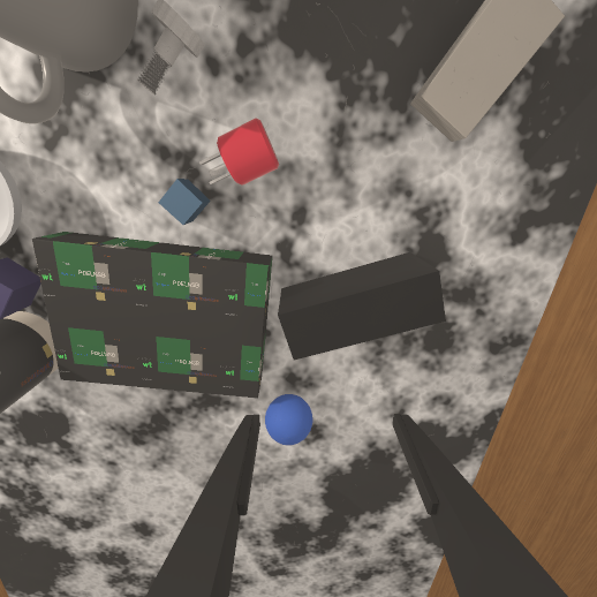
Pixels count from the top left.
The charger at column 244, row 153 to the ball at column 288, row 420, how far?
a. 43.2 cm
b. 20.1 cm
b. 20.1 cm
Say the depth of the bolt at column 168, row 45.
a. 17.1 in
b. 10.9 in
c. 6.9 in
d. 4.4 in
c. 6.9 in
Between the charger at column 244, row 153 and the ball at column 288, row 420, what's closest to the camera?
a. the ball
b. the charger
b. the charger
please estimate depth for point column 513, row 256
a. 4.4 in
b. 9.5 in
b. 9.5 in
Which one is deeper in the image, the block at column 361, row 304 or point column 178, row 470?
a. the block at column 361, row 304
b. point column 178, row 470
b. point column 178, row 470
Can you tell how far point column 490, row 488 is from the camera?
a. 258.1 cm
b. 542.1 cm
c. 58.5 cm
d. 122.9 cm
d. 122.9 cm
